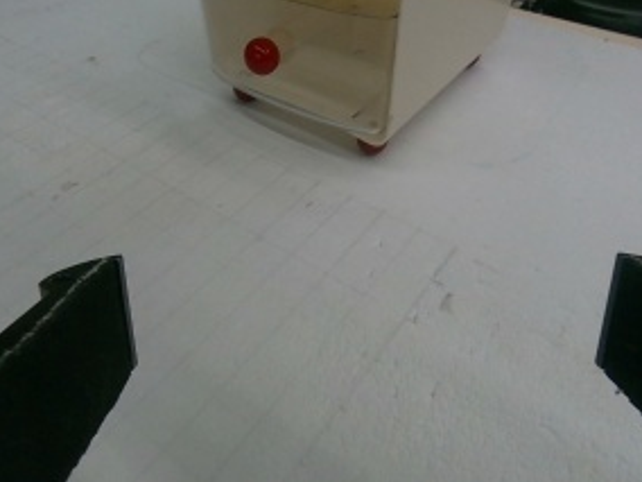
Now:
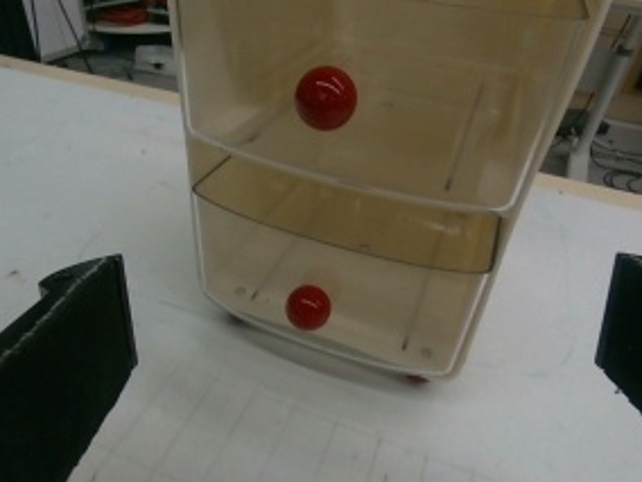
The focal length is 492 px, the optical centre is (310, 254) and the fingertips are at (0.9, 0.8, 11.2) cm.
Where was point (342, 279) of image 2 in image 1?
[296, 42]
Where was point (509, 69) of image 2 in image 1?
out of view
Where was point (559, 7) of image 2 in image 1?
out of view
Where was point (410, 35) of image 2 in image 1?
out of view
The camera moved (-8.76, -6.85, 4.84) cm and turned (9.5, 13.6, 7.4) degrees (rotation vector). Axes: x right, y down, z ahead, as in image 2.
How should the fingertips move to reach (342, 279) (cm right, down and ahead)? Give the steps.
Same point in image 1: (296, 42)
Lens distortion: small
With the camera's turn undone = (296, 42) rotated by (-9.5, -13.6, -7.4) degrees = (158, 138)
Disparity in x = 158 - 342 = -184 px
Pixels from centre = 158 - 310 = -152 px
Depth = (focal length · move right - pixels from centre · move ahead) / disparity = (492 · (-8.76) - (-152) · 4.84) / (-184) = (-4309.92 - (-735.68)) / (-184) = -3574.24 / (-184) = 19.4 cm
Right of the camera = (x - centre x) · depth / focal length = (342 - 310) · 19.4 / 492 = 1.3 cm
Down from the camera = (y - centre y) · depth / focal length = (279 - 254) · 19.4 / 492 = 1.0 cm
Offset = (right, down, depth) - fingertips = (1.3, 1.0, 19.4) - (0.9, 0.8, 11.2) = (0.4, 0.2, 8.2) cm
Is that point where the fingertips would close? no
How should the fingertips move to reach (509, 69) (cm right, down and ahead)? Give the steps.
Same point in image 1: out of view, so can't triangulate
Depth by eye ≈ 13.2 cm
Right of the camera = (x - centre x) · depth / focal length = (509 - 310) · 13.2 / 492 = 5.3 cm
Down from the camera = (y - centre y) · depth / focal length = (69 - 254) · 13.2 / 492 = -5.0 cm
Offset = (right, down, depth) - fingertips = (5.3, -5.0, 13.2) - (0.9, 0.8, 11.2) = (4.4, -5.8, 2.0) cm
Is that point where the fingertips would close? no
